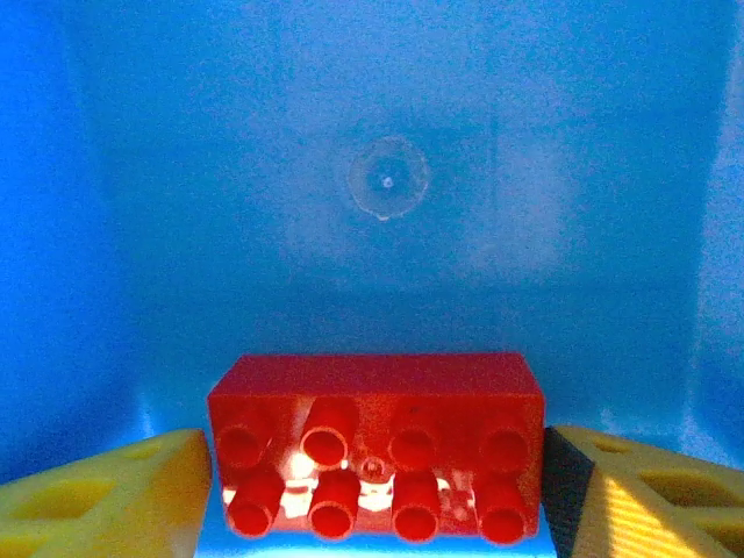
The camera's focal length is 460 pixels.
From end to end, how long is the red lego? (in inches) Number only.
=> 2.4
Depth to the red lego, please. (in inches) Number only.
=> 3.2
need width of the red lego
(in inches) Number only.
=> 1.4
